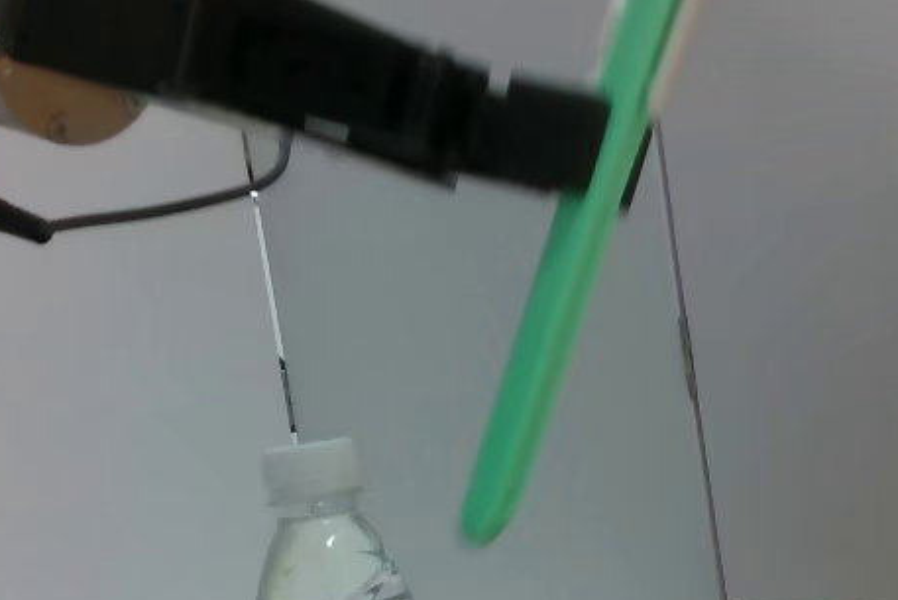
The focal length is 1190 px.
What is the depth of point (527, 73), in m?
0.725
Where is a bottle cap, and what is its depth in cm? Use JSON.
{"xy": [301, 473], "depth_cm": 39.4}
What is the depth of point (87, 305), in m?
0.871
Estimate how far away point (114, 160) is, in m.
0.888
